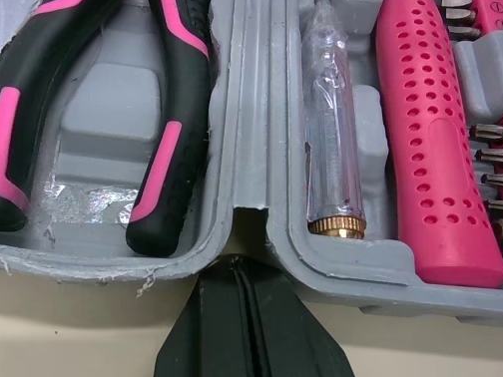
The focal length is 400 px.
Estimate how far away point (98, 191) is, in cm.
9.9
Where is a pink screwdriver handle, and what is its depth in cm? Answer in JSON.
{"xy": [431, 148], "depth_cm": 10.0}
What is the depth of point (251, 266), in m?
0.085
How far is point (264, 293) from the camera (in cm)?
7.6
